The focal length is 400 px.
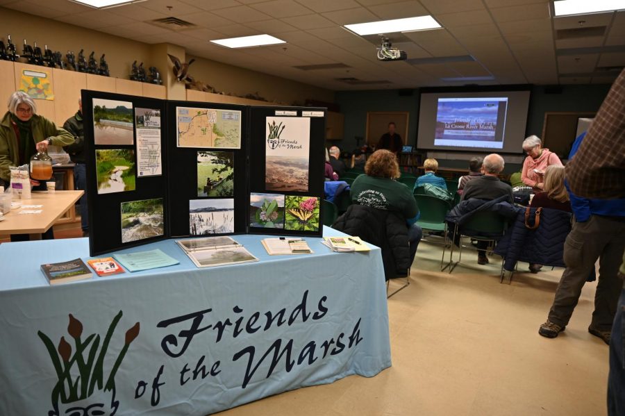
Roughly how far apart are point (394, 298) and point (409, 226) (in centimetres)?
63

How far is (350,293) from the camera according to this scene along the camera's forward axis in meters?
2.05

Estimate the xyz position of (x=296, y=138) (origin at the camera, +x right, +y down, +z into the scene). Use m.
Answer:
(-0.08, -0.36, 2.06)

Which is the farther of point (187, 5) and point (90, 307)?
point (187, 5)

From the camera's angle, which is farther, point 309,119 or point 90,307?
point 309,119

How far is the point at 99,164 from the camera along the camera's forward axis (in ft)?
5.32

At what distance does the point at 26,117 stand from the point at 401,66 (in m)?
6.60

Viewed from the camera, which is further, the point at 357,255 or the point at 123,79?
the point at 123,79

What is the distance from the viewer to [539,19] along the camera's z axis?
468 cm

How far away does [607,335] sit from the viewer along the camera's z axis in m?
2.72

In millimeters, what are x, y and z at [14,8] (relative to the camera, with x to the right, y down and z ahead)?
(-3888, -2604, 5238)

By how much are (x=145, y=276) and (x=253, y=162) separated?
31.7 inches

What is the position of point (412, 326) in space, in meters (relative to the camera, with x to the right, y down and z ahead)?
(0.71, 0.84, 2.85)

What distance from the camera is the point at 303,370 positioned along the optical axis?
200 cm

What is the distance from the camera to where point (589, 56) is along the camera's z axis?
21.0 feet

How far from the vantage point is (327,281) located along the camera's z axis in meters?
1.96

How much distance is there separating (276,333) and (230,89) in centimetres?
784

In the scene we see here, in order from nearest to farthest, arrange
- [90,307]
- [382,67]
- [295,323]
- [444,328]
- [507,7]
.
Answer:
[90,307], [295,323], [444,328], [507,7], [382,67]

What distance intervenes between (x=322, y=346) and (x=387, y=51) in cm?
491

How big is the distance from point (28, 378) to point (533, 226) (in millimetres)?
3648

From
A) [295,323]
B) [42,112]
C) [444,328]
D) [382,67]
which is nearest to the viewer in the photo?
[295,323]

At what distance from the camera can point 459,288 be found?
3684mm

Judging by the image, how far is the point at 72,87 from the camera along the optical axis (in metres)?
5.72
